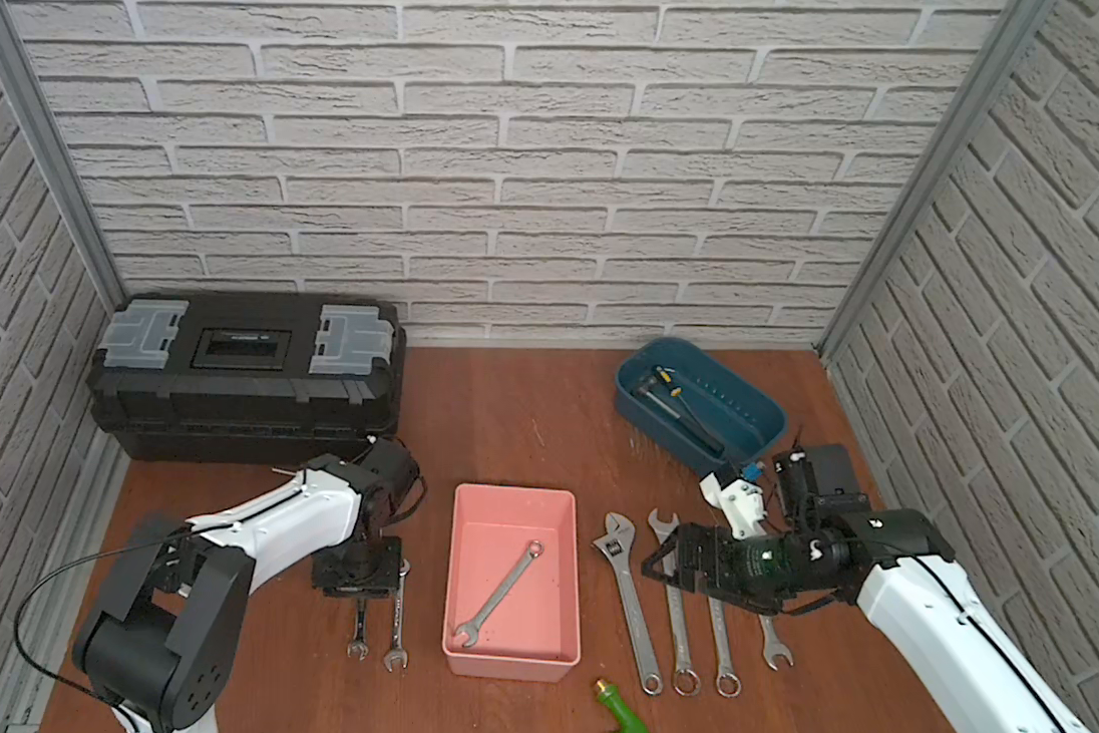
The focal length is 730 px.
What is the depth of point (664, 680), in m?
0.875
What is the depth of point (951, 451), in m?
0.974
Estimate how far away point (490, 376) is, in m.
1.197
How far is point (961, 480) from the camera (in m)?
0.952
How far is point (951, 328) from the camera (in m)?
0.977
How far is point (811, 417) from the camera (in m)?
1.142
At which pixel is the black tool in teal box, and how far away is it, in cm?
(660, 383), 117.0 cm
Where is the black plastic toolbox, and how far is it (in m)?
(328, 377), 0.961 m
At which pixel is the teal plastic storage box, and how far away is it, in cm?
(720, 425), 114.2 cm
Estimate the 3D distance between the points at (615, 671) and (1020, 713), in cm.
48.3
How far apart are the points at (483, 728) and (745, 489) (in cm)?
40.2
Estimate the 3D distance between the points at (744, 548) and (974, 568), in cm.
44.6
